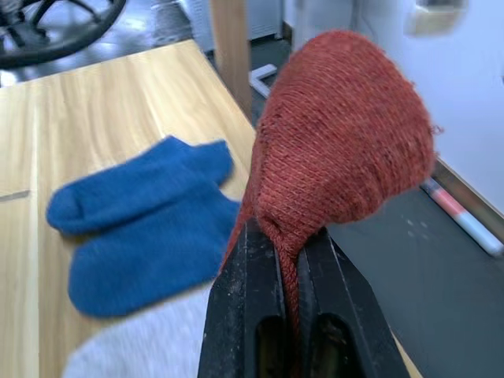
(1) Is the red fabric at (343, 143) lost if only the left half of the frame is kept?
(A) no (B) yes
Solution: B
(2) The red fabric at (343, 143) never gets reached by a sideways scan starting at the image centre if the scan goes which way, left or right?
(A) left (B) right
Solution: A
